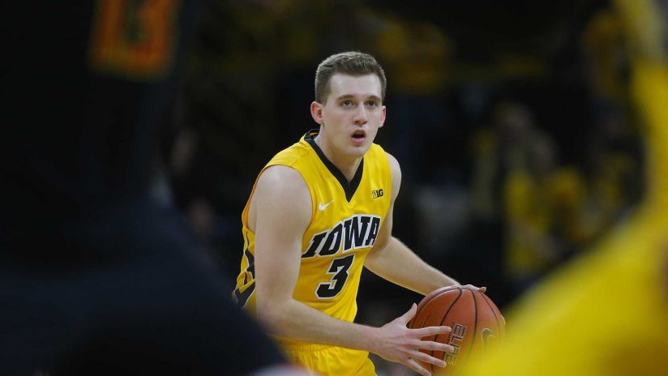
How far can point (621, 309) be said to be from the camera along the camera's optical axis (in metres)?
5.64

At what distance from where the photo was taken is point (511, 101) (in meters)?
25.4

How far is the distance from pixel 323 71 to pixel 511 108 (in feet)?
41.2

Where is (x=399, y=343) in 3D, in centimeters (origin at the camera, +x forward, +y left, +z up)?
(984, -27, -64)

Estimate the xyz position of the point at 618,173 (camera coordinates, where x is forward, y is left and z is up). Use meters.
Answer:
(22.70, -2.73, 0.14)

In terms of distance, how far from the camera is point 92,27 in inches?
231

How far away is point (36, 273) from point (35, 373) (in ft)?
0.84

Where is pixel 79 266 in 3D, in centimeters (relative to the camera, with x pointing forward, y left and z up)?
(585, 63, -19)

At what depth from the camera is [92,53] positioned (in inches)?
231

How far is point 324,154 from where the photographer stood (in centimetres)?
1071

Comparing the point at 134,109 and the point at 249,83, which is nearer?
the point at 134,109

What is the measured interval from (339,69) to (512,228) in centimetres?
1014

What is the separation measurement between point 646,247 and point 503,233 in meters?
15.2

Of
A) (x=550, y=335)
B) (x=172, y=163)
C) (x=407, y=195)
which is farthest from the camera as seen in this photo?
(x=407, y=195)

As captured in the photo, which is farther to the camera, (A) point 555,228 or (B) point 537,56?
(B) point 537,56

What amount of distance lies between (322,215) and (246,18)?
693 inches

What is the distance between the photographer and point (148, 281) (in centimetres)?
583

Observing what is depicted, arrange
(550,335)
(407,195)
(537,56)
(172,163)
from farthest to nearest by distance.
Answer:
(537,56) → (407,195) → (172,163) → (550,335)

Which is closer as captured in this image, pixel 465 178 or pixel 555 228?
pixel 555 228

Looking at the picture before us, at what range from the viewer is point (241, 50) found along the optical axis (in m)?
28.8

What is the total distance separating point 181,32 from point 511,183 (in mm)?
15168

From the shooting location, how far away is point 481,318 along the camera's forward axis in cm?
1045

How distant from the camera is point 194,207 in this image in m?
18.9
